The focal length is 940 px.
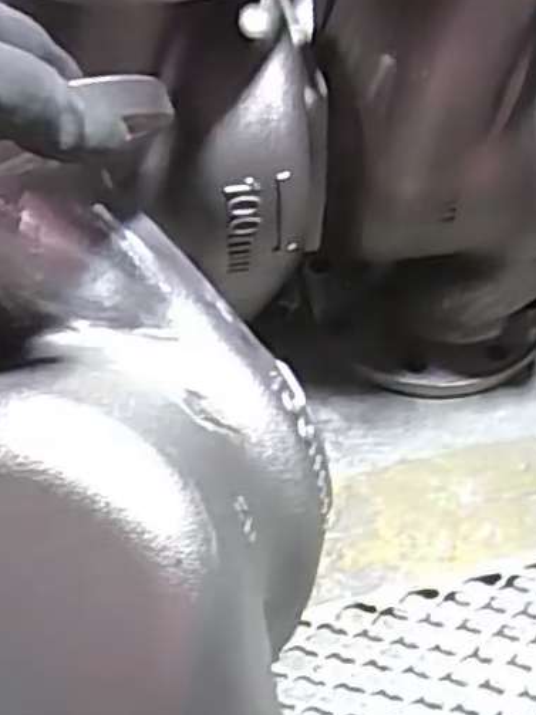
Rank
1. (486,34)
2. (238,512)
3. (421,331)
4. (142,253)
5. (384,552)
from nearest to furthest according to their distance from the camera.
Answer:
(238,512) < (142,253) < (486,34) < (384,552) < (421,331)

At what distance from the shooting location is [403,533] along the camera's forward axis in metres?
0.668

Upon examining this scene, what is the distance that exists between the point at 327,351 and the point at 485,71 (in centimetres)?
26.7

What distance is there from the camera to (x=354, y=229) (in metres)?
0.648

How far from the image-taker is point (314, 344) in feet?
2.504

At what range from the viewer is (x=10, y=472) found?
0.330 meters

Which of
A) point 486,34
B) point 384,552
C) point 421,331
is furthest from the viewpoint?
point 421,331

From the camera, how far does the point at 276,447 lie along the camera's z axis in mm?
424

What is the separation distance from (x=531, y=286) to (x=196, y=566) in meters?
0.428

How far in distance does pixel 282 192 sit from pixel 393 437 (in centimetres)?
23.4

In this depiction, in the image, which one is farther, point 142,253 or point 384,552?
point 384,552

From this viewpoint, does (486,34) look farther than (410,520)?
No

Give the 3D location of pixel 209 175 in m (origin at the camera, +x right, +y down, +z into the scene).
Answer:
(-0.035, -0.110, 0.565)

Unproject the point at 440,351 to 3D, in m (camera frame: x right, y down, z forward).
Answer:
(0.136, -0.005, 0.740)

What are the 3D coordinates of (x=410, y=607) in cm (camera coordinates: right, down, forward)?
(9.4, 16.5, 63.1)

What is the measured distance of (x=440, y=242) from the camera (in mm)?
638

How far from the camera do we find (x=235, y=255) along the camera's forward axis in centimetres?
61.1

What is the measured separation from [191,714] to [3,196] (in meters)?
0.212

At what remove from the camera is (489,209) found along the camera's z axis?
60.6cm

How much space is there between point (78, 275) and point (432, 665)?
1.183 ft

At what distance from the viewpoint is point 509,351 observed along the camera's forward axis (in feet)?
2.483

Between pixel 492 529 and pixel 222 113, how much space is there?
13.58 inches
